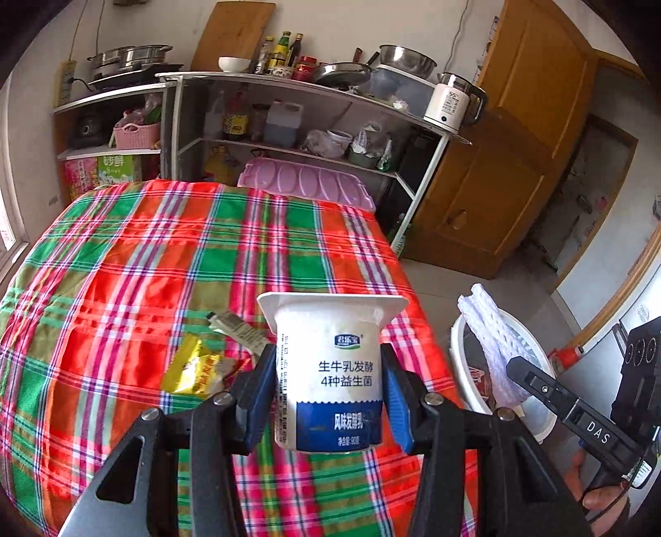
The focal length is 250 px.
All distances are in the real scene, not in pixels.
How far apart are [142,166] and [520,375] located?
1.305 m

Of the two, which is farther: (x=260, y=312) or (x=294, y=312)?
(x=260, y=312)

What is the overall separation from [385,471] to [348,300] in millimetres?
161

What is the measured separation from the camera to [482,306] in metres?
0.188

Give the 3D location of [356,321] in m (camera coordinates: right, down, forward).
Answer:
(0.012, 0.015, 0.099)

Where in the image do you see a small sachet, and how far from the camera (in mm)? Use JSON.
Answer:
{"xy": [240, 333], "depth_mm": 201}

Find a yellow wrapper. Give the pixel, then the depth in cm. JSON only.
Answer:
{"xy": [194, 370], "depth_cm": 16.0}

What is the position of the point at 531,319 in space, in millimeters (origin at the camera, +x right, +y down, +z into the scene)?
(1455, 251, 1364)

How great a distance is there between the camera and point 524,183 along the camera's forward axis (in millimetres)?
993

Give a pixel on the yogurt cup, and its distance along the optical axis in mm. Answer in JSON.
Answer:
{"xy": [331, 372], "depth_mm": 88}

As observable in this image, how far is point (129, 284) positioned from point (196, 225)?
0.129m

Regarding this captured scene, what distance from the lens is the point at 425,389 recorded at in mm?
82

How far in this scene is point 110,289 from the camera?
0.656 feet

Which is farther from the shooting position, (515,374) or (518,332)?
(518,332)

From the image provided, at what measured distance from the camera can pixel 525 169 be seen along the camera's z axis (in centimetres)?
93.3

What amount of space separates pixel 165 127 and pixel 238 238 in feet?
2.463

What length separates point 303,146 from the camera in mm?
1051

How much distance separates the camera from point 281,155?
1120mm

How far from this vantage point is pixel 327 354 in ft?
0.300

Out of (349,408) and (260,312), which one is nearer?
(349,408)

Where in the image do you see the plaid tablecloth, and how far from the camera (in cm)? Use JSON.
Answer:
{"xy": [124, 256], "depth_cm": 23.5}
